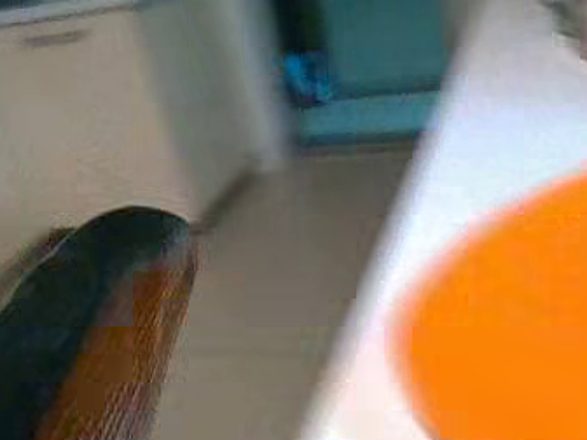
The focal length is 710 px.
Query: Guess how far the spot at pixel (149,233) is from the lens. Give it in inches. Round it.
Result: 4 inches
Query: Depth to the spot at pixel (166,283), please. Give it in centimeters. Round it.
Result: 9 centimeters
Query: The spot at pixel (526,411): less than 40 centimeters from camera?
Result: yes
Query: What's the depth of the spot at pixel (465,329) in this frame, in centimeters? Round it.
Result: 25 centimeters
